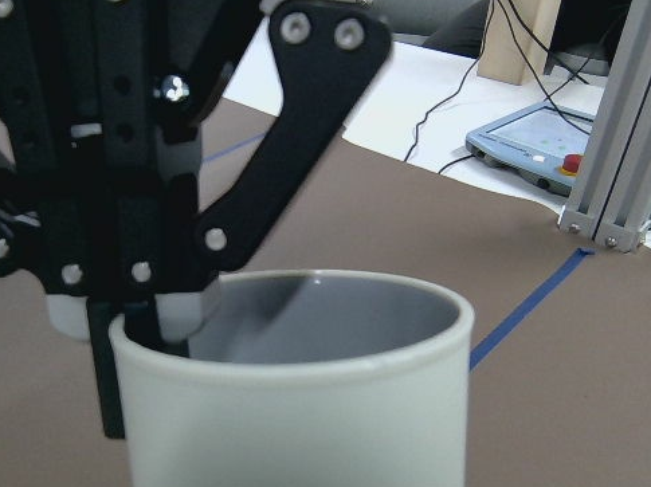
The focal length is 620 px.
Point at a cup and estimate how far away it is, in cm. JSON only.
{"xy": [298, 446], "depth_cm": 13.2}
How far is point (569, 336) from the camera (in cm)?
47.3
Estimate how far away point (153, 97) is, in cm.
14.5
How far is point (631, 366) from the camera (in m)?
0.445
